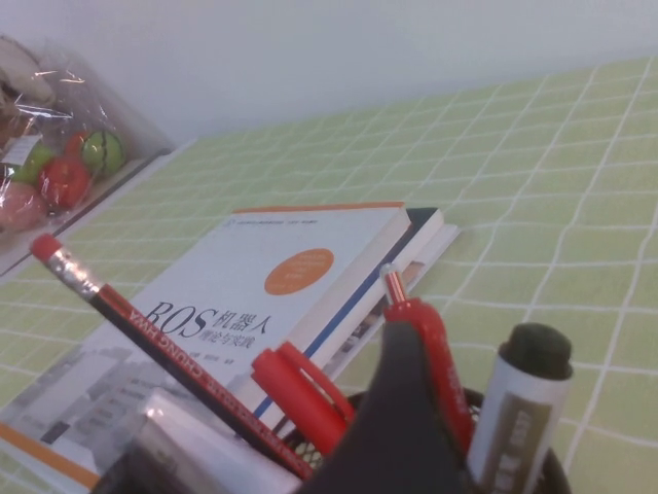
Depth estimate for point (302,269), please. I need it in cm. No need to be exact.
42 centimetres

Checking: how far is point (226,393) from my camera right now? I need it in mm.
174 millimetres

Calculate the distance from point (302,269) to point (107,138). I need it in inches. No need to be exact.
33 inches

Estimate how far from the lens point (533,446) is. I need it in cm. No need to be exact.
14 centimetres

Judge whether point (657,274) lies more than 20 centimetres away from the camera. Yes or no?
yes

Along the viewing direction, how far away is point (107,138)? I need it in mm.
1137 millimetres

